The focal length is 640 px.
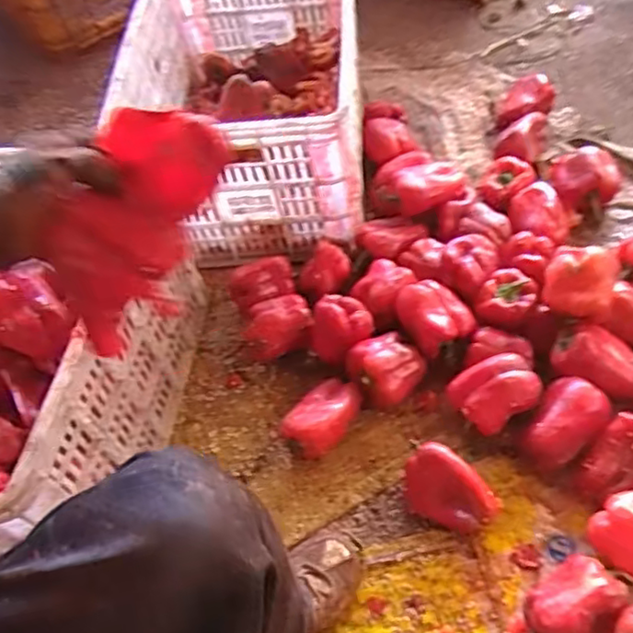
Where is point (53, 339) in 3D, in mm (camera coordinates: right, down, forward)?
(-354, 33, 903)

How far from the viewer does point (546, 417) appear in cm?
81.7

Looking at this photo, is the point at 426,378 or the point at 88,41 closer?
the point at 426,378

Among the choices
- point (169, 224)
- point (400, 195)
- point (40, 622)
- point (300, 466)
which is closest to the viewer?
point (40, 622)

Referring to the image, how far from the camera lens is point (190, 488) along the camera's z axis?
1.177ft

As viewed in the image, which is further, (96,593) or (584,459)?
(584,459)

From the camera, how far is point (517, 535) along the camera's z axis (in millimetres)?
795

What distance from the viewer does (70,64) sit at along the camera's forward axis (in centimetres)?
167.6

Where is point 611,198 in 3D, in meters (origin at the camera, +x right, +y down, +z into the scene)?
(0.512, -0.205, 1.086)

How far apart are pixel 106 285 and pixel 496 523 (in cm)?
58.0

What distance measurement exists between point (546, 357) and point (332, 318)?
322 mm

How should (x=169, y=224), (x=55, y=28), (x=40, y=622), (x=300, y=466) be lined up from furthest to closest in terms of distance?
(x=55, y=28), (x=300, y=466), (x=169, y=224), (x=40, y=622)

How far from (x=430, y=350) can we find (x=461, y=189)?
30.8 centimetres

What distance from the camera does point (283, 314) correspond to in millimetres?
984

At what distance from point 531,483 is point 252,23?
1.028m

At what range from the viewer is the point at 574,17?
1.449m

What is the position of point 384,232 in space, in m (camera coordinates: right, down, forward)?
(0.114, -0.139, 1.073)

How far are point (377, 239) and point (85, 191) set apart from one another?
0.639 m

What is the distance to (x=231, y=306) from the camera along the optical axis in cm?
112.0

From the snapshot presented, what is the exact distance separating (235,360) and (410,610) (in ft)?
1.532

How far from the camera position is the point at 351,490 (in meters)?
0.866

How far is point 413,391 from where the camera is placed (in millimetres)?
946

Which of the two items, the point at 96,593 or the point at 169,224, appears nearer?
the point at 96,593
